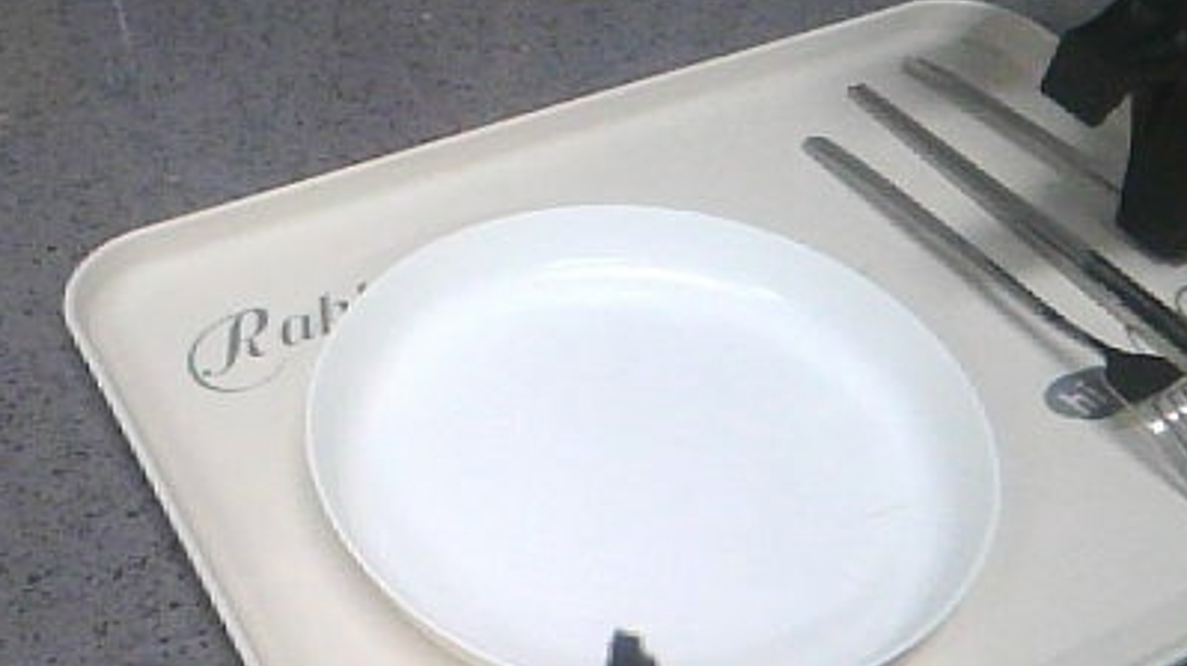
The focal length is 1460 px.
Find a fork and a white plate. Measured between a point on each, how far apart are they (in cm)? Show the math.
Fork: at (1164, 399), depth ≈ 42.4 cm
White plate: at (655, 423), depth ≈ 41.5 cm
Offset across the image ≈ 14.8 cm
Depth offset = 42.4 - 41.5 = 0.9 cm
Distance = √(offset across the image² + depth offset²) = √(14.8² + 0.9²) = 14.8 cm
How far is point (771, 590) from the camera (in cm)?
37.5
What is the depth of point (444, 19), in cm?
56.8
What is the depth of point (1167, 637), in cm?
37.0
